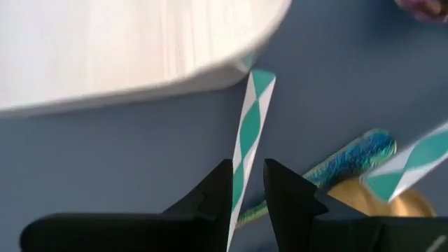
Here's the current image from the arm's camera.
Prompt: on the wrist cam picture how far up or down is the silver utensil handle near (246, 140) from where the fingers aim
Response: In the wrist view, the vertical jog that puts the tool tip in line with the silver utensil handle near (246, 140) is 0.5 cm up.

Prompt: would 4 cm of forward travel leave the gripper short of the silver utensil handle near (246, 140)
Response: no

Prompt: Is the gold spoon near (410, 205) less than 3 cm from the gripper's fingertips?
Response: no

